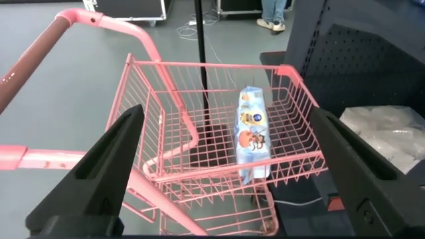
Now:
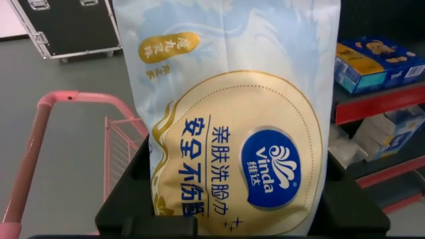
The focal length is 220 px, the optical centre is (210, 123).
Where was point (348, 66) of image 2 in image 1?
out of view
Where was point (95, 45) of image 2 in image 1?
[140, 12]
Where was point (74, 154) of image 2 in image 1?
[100, 112]
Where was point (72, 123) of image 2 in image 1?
[105, 83]
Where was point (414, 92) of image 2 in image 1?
out of view
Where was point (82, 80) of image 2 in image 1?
[122, 45]
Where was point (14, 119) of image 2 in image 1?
[55, 71]
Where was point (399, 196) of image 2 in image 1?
out of view
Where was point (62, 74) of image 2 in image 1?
[105, 37]
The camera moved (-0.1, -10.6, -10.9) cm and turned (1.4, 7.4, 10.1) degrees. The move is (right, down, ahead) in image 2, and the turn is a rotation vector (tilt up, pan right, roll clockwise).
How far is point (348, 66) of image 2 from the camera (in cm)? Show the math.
In image 1: out of view, so can't triangulate
Depth by eye ≈ 42.2 cm
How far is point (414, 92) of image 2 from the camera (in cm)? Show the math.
In image 1: out of view, so can't triangulate
Depth by eye ≈ 43.3 cm
